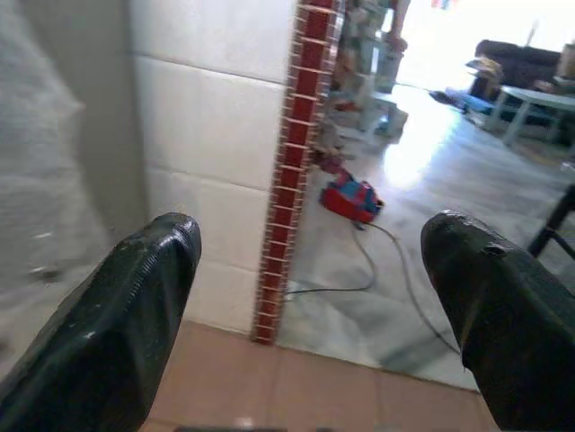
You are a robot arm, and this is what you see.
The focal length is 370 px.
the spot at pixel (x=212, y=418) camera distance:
32.6 inches
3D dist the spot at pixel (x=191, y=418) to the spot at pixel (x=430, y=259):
35.1 inches
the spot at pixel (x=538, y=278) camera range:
2.6 inches
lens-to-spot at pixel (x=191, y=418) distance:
32.4 inches
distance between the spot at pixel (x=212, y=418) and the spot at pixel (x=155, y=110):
26.8 inches
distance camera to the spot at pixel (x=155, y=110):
28.5 inches
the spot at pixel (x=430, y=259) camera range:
3.8 inches
